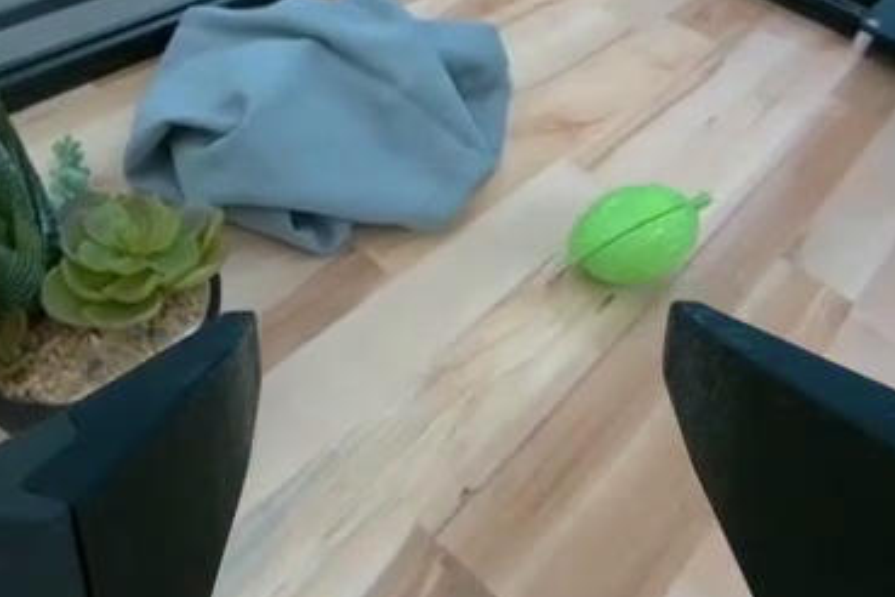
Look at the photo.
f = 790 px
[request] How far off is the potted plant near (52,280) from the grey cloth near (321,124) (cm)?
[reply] 16.0 centimetres
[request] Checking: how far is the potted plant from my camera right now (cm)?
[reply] 27.5 centimetres
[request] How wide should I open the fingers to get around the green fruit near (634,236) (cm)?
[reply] 5.7 centimetres
